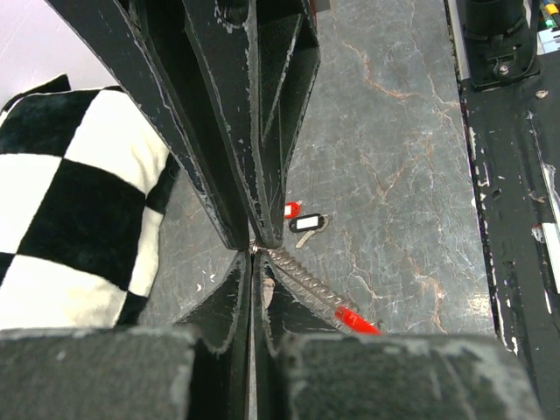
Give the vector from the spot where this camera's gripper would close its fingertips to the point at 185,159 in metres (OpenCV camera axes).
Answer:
(-0.019, -0.035, -0.033)

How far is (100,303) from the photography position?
1.553 ft

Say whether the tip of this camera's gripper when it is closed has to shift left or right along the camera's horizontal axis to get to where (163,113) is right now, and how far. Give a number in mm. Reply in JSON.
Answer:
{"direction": "left", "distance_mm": 23}

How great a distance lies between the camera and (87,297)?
1.510 ft

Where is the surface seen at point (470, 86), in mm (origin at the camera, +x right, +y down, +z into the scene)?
(238, -156, 487)

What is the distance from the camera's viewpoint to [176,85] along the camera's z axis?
0.353ft

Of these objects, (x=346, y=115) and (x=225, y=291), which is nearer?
(x=225, y=291)

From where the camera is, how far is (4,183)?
496 millimetres

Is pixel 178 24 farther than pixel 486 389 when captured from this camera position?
Yes

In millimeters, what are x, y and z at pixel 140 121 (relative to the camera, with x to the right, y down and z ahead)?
(-221, -141, 585)

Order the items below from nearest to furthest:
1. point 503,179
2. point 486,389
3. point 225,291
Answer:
1. point 486,389
2. point 225,291
3. point 503,179

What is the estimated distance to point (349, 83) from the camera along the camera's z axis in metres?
0.580

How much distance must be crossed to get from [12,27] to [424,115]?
0.771 m

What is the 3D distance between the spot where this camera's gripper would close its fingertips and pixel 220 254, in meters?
0.394

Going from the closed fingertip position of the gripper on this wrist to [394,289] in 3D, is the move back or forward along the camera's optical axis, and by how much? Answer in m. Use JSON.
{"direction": "forward", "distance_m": 0.263}

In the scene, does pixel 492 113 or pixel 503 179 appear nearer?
pixel 503 179

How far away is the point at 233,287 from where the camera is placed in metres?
0.104

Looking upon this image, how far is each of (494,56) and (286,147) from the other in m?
0.458

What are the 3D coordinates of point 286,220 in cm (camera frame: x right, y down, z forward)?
(0.8, 1.4, 51.3)

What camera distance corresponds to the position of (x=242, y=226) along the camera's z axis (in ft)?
0.458

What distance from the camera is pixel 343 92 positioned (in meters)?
0.575

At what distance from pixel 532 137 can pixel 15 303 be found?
60.4 cm

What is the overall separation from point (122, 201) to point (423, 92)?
445mm

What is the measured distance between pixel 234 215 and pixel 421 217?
34.7 cm

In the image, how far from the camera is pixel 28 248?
1.463ft

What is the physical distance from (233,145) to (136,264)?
479mm

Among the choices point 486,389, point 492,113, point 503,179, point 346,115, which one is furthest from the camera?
point 346,115
